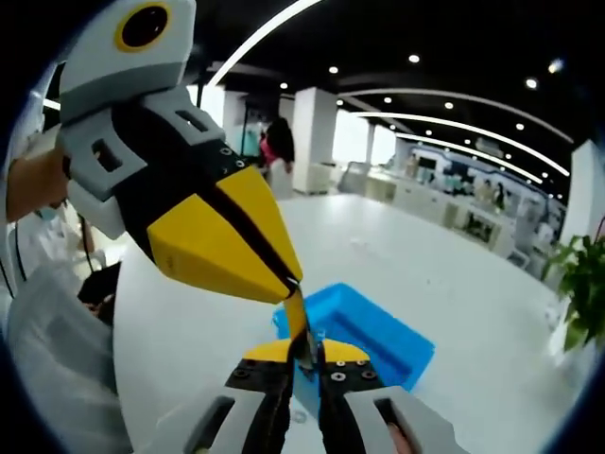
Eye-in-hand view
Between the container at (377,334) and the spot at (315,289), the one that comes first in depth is the container at (377,334).
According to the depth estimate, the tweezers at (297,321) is 8.3 cm from the camera.
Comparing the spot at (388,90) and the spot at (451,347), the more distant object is the spot at (388,90).
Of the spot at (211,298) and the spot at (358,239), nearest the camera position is the spot at (211,298).
